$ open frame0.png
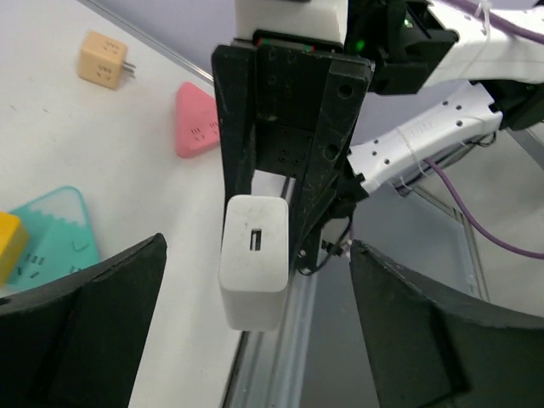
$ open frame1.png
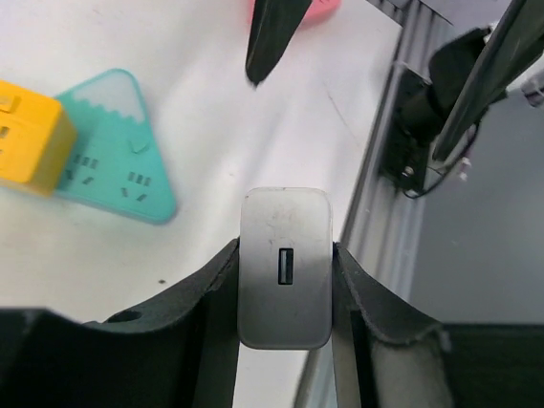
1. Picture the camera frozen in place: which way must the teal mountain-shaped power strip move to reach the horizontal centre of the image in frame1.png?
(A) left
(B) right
B
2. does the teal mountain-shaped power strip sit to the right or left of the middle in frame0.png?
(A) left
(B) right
A
